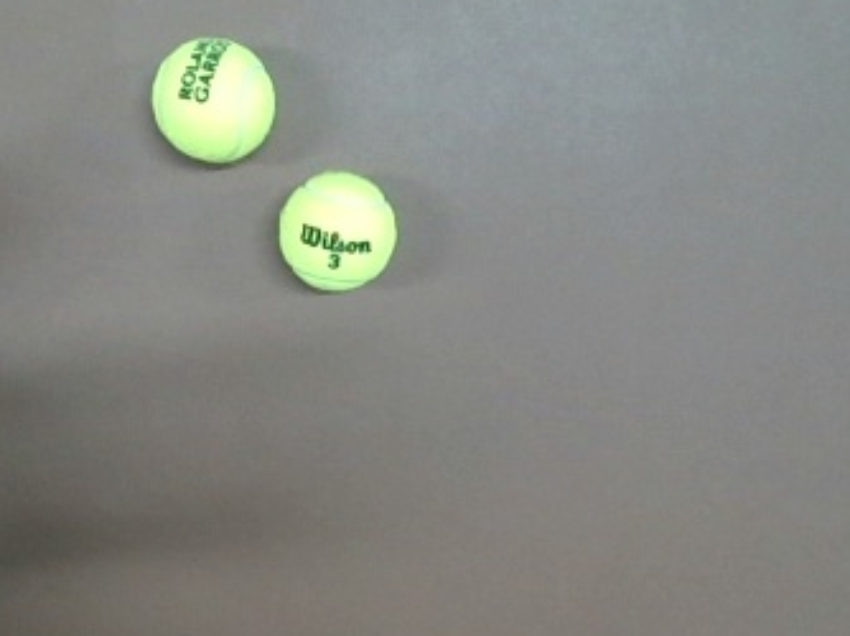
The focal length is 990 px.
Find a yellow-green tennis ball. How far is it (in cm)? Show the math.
Position in the image: (209, 90)
Endpoints: (213, 39), (213, 161)
Size in the image = 161 - 39 = 122 px
Real size ≈ 6.4 cm
Depth = focal length × real size / size in the image = 990 × 6.4 / 122 = 51.9 cm
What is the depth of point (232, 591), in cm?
66.9
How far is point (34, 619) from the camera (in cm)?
67.5
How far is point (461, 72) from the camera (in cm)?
58.3
